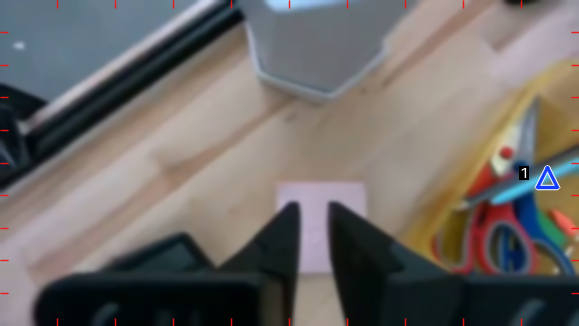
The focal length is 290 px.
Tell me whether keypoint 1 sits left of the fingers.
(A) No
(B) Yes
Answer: (A) No
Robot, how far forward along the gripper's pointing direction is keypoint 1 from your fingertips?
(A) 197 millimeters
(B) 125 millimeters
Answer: (B) 125 millimeters
